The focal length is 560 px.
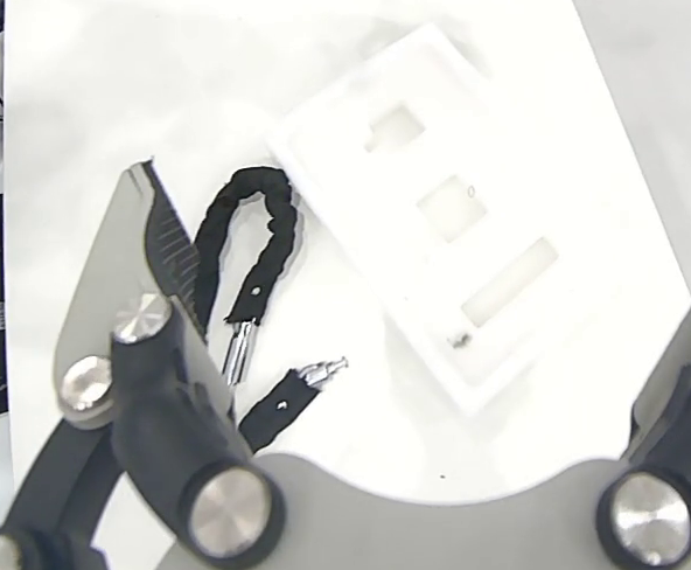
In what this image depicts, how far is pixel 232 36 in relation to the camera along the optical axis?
563mm

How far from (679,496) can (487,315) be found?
1.400ft

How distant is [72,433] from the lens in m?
0.095

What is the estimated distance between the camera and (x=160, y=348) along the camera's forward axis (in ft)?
0.302

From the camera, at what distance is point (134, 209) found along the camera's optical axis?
0.112 m

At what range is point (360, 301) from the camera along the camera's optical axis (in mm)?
523

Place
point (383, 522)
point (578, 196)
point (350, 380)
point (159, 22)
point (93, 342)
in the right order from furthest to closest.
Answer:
point (159, 22) > point (350, 380) > point (578, 196) > point (93, 342) > point (383, 522)

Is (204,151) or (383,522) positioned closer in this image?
(383,522)

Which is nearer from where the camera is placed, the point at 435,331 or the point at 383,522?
the point at 383,522

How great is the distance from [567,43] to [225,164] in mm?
363

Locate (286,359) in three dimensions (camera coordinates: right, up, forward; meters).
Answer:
(-0.052, -0.060, 0.527)

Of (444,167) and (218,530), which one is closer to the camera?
(218,530)

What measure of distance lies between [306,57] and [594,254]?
34.1cm

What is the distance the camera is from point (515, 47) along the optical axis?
520mm

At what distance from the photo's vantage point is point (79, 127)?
0.574m

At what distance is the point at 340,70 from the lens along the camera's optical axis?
0.544 meters

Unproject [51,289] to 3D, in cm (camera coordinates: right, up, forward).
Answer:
(-25.9, 0.1, 56.0)

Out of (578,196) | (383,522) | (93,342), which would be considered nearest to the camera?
(383,522)

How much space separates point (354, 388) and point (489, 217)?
18.4cm

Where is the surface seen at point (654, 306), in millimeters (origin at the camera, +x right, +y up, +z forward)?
(269, -27, 477)

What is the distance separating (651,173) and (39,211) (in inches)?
42.01

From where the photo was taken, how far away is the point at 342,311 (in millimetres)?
525

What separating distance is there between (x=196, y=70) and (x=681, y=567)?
1.947 feet
